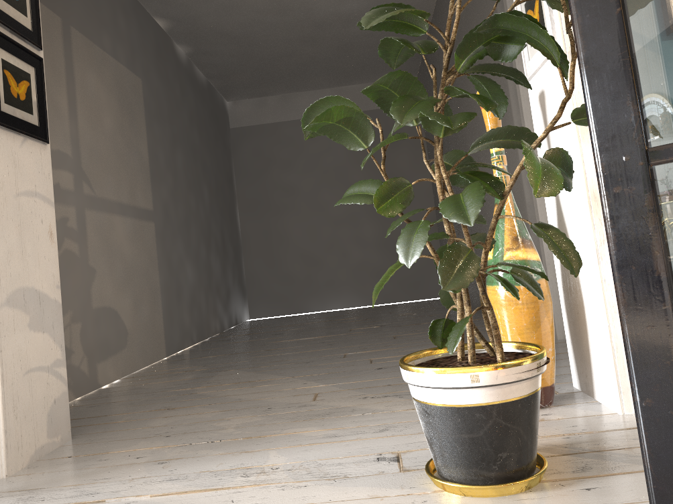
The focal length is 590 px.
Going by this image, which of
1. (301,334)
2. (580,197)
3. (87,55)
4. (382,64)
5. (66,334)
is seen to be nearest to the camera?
(580,197)

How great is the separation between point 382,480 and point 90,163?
2983 millimetres

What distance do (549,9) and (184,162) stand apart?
4452 mm

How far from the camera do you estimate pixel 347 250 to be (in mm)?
7952

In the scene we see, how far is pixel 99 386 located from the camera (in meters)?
3.59

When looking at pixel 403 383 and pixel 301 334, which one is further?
pixel 301 334

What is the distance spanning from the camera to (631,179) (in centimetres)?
94

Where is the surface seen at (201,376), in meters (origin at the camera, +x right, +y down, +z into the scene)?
(-0.80, 0.74, 3.57)

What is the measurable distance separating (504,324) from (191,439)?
45.9 inches

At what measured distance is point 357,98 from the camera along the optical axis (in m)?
7.98

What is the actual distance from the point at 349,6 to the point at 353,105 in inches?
167

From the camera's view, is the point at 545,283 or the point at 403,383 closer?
the point at 545,283

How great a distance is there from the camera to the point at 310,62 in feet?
22.7

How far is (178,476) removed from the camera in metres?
1.76

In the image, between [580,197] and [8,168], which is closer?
[580,197]

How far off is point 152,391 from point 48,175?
4.61ft

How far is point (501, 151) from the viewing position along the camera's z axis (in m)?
2.08

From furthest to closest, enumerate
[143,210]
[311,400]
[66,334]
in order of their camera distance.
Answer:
1. [143,210]
2. [66,334]
3. [311,400]

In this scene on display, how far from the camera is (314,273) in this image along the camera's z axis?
797 centimetres

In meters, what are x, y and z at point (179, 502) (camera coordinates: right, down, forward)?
(-0.40, 0.64, 1.57)

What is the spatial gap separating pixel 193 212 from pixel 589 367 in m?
4.54

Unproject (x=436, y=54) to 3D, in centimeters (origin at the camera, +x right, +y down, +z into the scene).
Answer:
(104, -205, 603)

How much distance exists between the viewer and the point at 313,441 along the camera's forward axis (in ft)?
6.43
